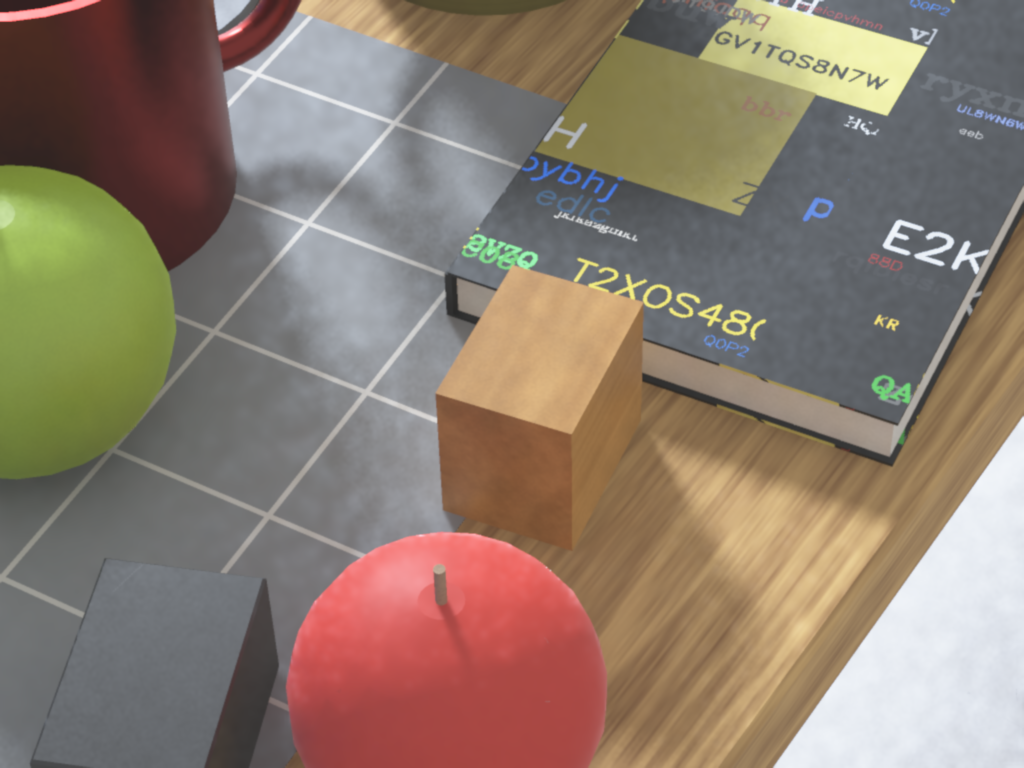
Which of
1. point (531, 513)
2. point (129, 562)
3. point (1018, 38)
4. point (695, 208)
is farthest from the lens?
point (1018, 38)

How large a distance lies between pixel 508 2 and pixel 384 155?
6.9 cm

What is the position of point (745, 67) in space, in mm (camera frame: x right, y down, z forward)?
(64, -87, 697)

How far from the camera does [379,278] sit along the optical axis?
66.7cm

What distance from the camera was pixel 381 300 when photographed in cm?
66.1

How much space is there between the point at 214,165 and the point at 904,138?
182 mm

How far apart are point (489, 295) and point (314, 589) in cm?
9.6

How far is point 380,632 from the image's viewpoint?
512 millimetres

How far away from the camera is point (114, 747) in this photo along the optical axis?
527 millimetres

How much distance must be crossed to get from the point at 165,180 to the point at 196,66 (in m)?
0.03

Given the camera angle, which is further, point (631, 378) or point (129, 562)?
point (631, 378)

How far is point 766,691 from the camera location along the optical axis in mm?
574

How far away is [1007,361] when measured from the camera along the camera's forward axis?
2.107ft

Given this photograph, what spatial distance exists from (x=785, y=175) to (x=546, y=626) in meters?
0.19

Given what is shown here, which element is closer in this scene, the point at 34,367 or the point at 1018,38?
the point at 34,367

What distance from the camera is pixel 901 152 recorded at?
2.206 feet

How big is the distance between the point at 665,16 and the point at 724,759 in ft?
0.78

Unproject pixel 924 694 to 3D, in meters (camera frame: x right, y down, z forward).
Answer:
(0.230, 0.173, 1.421)

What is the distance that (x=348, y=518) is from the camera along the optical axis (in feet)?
2.00

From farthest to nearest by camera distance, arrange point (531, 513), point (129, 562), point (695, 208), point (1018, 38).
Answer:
point (1018, 38) > point (695, 208) > point (531, 513) > point (129, 562)

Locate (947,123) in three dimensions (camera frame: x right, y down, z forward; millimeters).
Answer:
(116, -69, 680)

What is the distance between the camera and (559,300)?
0.60m

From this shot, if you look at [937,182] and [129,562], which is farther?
[937,182]
